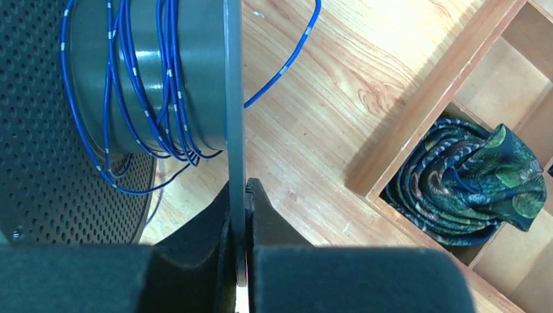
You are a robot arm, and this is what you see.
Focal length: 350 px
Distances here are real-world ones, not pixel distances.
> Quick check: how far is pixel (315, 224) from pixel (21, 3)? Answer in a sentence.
Measured in 3D, the distance from pixel (315, 224) to pixel (21, 3) is 23.4 centimetres.
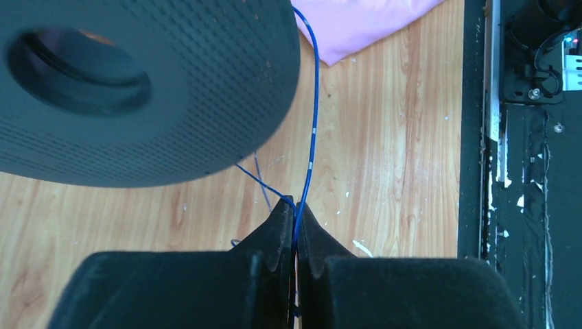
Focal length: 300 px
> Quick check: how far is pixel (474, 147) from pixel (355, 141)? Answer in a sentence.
Measured in 3D, the distance from pixel (474, 147) to pixel (355, 141) is 15.4 centimetres.
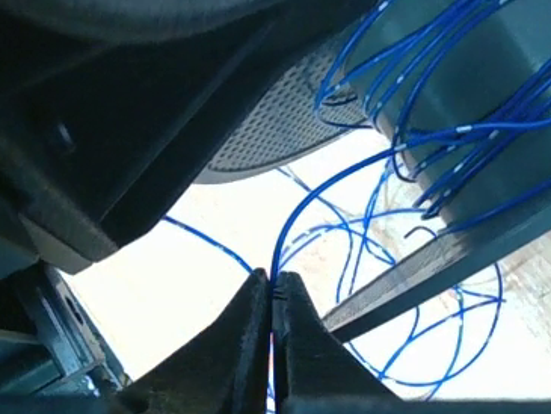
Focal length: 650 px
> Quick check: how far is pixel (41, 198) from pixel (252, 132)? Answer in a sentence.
Measured in 3D, the distance from pixel (41, 198) to pixel (252, 132) is 11.0 centimetres.
